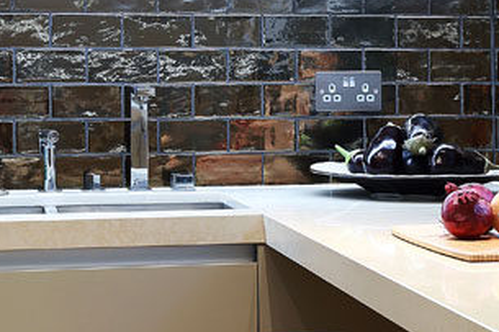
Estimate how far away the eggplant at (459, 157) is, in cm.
272.5
